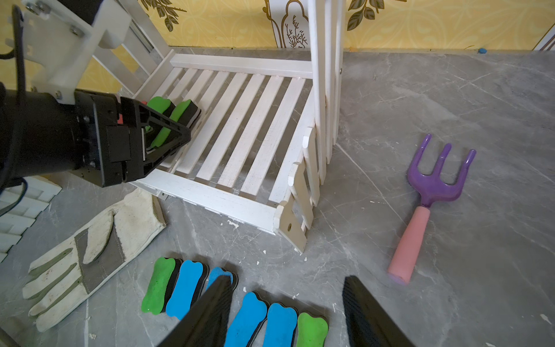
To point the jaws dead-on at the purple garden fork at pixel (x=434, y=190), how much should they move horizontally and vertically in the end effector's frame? Move 222 millimeters right and 61 millimeters down.
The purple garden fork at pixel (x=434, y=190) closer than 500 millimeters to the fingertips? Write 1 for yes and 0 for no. 1
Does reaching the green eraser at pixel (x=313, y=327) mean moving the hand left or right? That's right.
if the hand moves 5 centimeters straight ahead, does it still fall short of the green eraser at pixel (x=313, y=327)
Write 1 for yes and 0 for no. 1
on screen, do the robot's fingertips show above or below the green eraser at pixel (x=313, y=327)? In the photo, the robot's fingertips are above the green eraser at pixel (x=313, y=327).
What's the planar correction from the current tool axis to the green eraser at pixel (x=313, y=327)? Go 35 millimeters right and 173 millimeters down.
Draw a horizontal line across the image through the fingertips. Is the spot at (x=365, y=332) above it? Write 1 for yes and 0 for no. 0.
